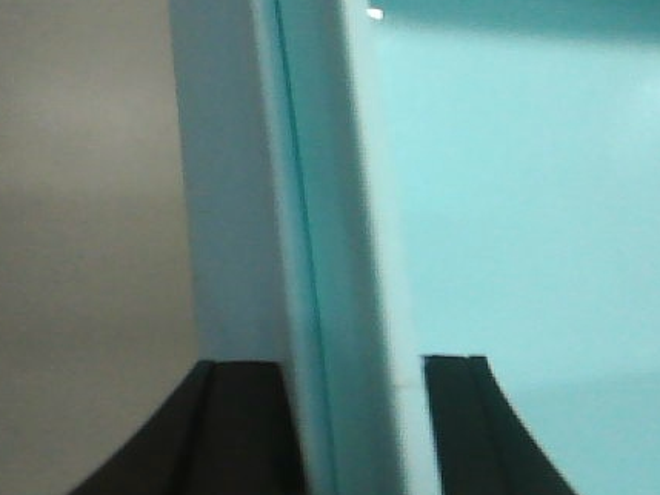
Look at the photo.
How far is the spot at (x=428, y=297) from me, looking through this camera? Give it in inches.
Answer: about 7.6 inches
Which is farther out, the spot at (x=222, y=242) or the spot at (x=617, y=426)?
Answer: the spot at (x=617, y=426)
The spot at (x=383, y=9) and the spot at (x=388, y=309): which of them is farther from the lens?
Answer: the spot at (x=383, y=9)
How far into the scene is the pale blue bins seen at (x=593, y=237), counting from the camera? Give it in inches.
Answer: about 8.1 inches
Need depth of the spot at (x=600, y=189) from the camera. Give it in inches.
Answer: about 8.3 inches
